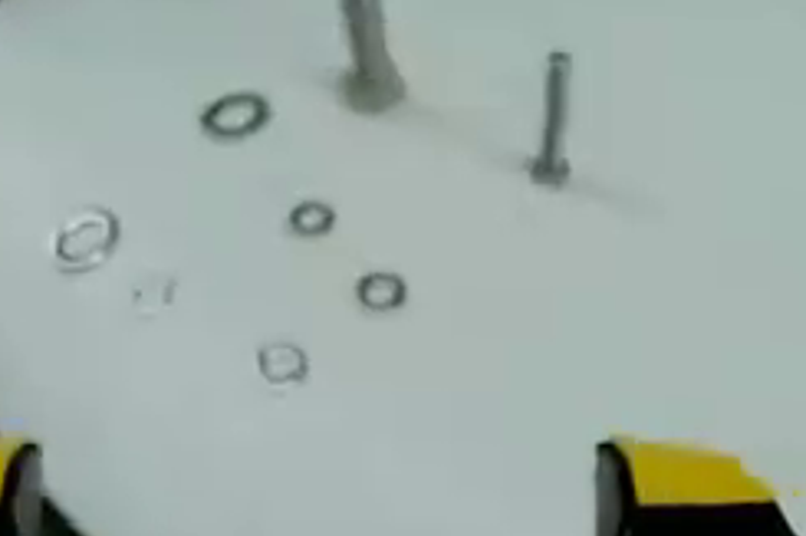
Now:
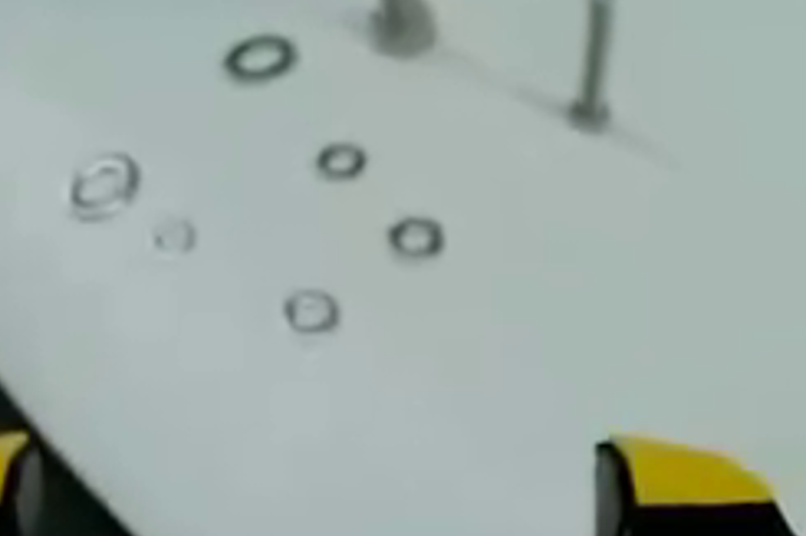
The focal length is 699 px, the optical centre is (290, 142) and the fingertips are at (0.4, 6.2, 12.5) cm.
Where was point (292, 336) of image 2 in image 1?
[266, 386]
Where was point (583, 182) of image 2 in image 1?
[550, 236]
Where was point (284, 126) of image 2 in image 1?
[258, 183]
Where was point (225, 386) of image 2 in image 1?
[203, 433]
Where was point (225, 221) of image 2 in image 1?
[202, 277]
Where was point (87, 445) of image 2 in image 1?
[75, 489]
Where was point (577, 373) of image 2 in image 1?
[541, 416]
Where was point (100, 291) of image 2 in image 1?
[83, 341]
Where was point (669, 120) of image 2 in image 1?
[638, 169]
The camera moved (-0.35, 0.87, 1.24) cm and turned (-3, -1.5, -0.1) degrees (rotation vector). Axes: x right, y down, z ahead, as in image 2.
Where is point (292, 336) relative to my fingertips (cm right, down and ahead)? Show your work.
Match in image 1: (266, 386)
Lens distortion: small
With the camera's turn undone = (266, 386) rotated by (3, 1.5, 0.1) degrees = (284, 345)
Shift in y = 345 - 336 = 9 px, too small to triangulate
Depth ~ 22.5 cm
Right of the camera ~ 0.1 cm
Down from the camera ~ 6.4 cm
From the fingertips = (right, down, depth) - fingertips = (0.1, 6.4, 22.5) - (0.4, 6.2, 12.5) = (-0.3, 0.2, 10.0) cm
Between the fingers? no
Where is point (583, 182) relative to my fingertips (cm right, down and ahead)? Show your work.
Match in image 1: (550, 236)
Lens distortion: too large to triangulate
Depth ~ 24.8 cm
Right of the camera ~ 11.1 cm
Down from the camera ~ 1.5 cm
From the fingertips = (right, down, depth) - fingertips = (11.1, 1.5, 24.8) - (0.4, 6.2, 12.5) = (10.7, -4.7, 12.3) cm
Between the fingers? no
